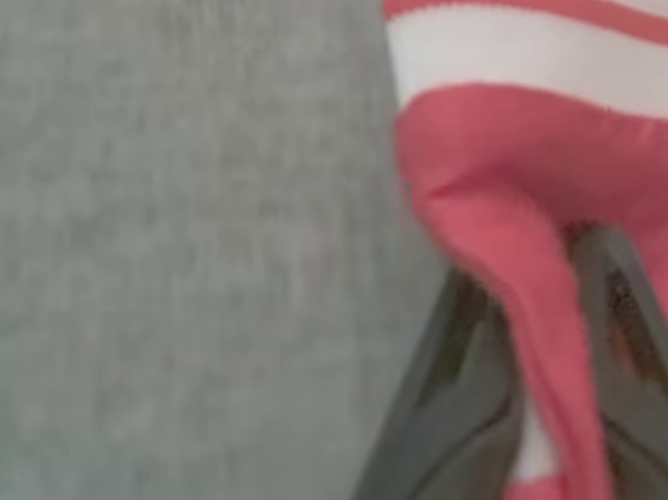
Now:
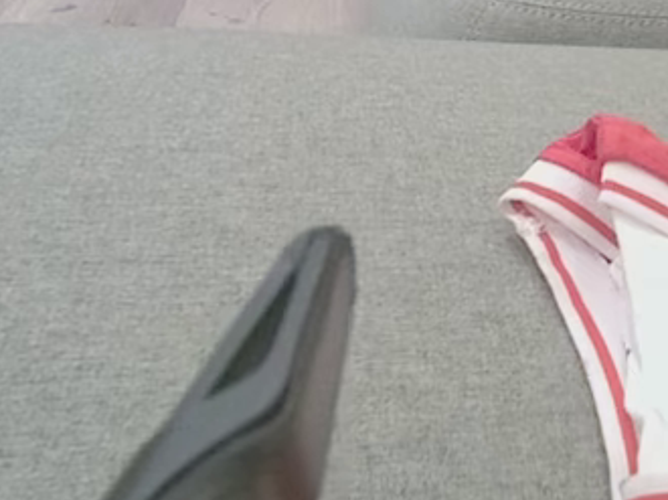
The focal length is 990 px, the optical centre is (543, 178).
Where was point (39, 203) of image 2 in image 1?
out of view
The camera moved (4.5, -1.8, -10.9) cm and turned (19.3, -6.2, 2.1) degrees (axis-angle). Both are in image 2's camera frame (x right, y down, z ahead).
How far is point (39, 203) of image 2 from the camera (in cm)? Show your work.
In image 1: out of view, so can't triangulate
Depth by eye ≈ 27.8 cm
